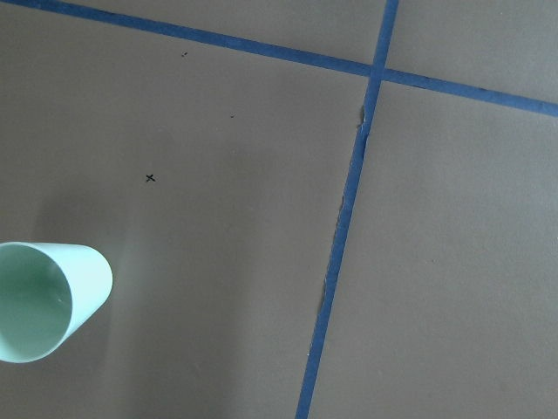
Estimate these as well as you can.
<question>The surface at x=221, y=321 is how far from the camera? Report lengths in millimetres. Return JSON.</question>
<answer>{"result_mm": 335}</answer>
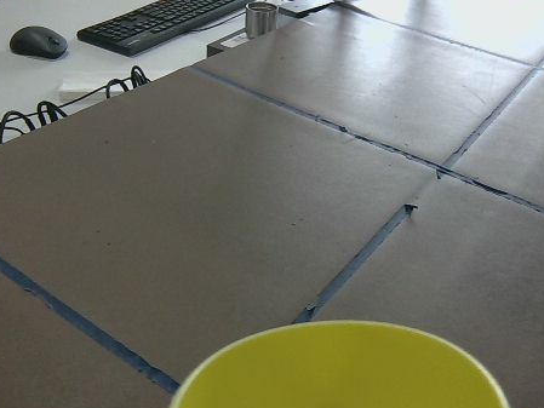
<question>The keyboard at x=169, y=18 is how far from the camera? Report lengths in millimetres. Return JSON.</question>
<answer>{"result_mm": 1166}</answer>
